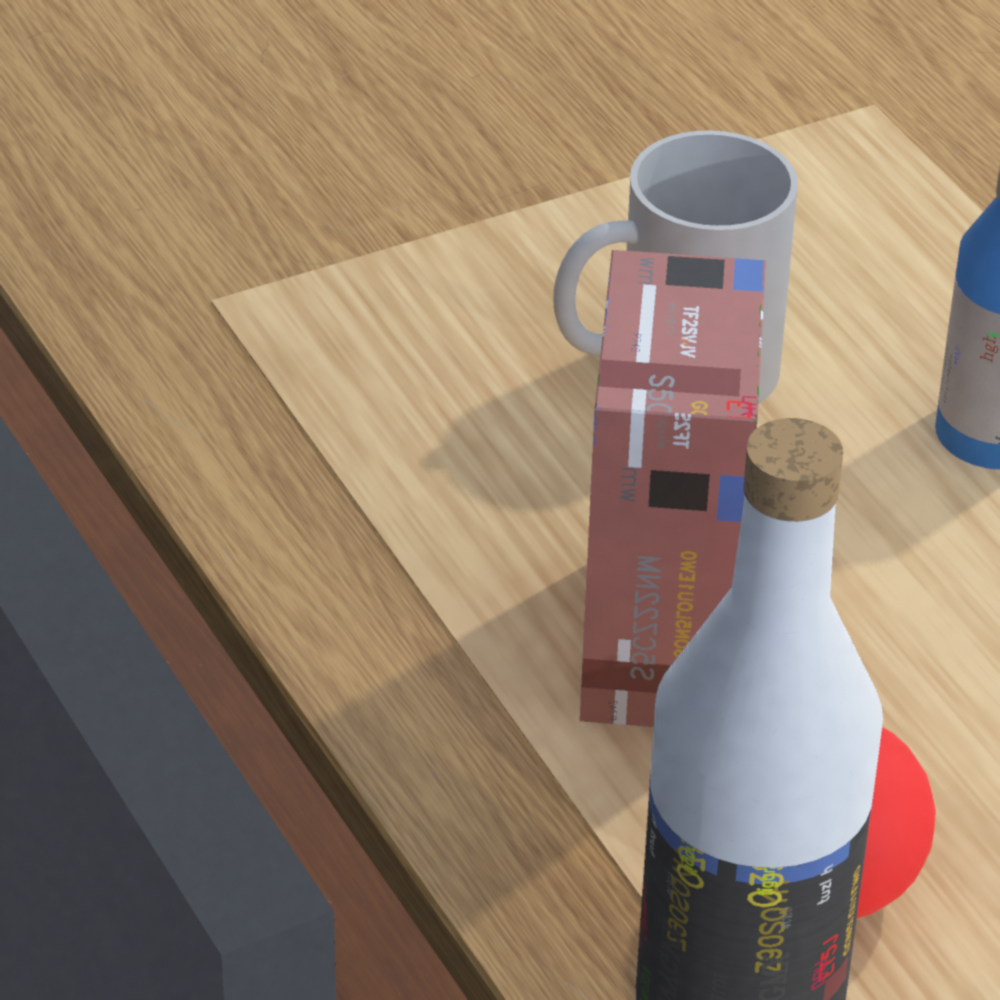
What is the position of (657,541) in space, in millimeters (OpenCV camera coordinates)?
(61, 16, 1305)

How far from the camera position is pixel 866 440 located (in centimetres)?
151.2

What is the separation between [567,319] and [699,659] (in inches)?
16.62

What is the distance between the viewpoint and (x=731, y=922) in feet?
3.73

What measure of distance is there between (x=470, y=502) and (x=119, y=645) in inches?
35.14

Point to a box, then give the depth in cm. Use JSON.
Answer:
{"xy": [665, 466], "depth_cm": 128.0}

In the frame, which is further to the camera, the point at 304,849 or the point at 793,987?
the point at 304,849

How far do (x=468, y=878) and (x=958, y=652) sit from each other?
242 millimetres

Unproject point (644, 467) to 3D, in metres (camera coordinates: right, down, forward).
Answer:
(0.055, -0.012, 1.281)

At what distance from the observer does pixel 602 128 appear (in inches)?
66.64

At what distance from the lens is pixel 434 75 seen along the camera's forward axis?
1.73 meters

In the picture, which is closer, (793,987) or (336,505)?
(793,987)

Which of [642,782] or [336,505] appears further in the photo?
[336,505]

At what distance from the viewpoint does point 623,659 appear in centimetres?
134.9

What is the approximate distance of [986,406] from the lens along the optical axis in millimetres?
1477

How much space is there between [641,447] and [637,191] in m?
0.23

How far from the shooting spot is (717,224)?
5.042ft

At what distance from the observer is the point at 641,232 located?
1.48 meters
